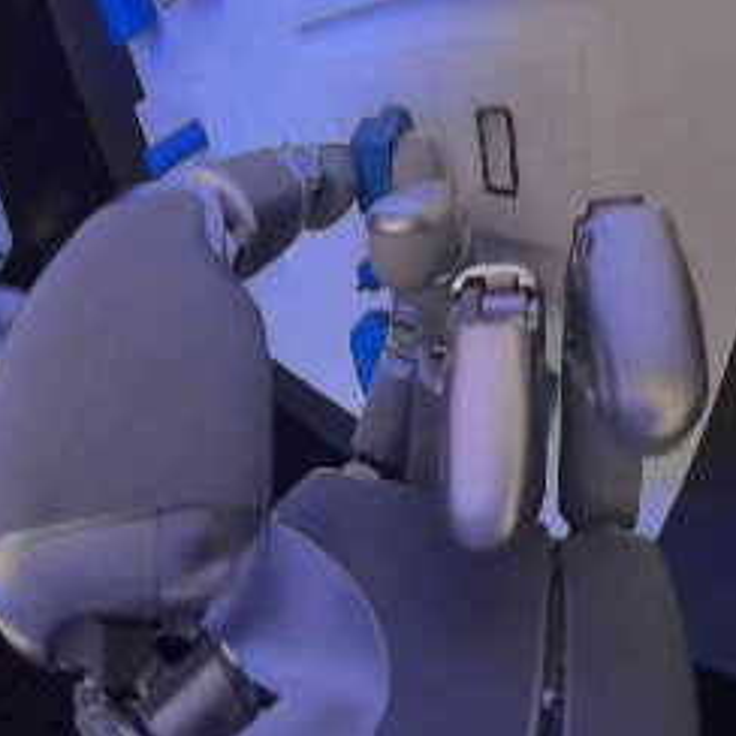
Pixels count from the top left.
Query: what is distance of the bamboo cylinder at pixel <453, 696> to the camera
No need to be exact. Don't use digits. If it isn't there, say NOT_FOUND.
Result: NOT_FOUND
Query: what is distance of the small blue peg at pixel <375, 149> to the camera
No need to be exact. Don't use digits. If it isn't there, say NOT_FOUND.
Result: One hundred eighteen millimetres
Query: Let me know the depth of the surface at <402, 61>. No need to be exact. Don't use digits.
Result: One hundred fourteen millimetres
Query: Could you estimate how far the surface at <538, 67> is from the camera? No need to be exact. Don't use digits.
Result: Ninety millimetres
